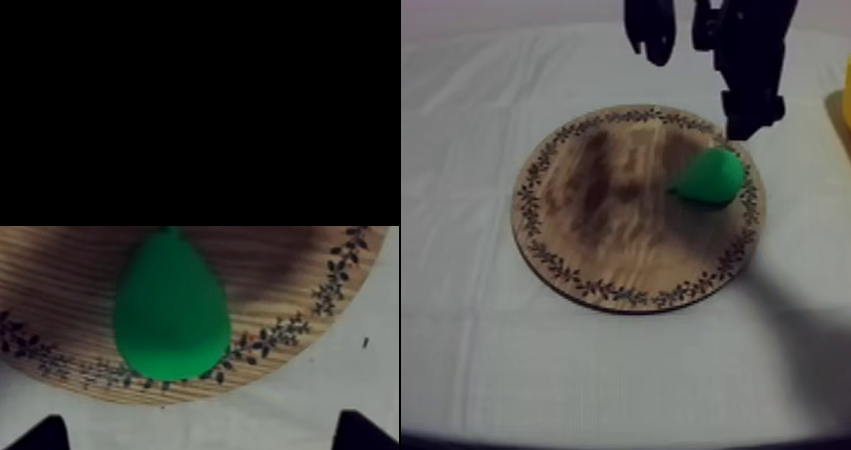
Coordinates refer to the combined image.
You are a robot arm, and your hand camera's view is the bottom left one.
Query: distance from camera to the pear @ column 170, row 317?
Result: about 21.3 centimeters
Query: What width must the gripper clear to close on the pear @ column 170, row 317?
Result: about 6.0 centimeters
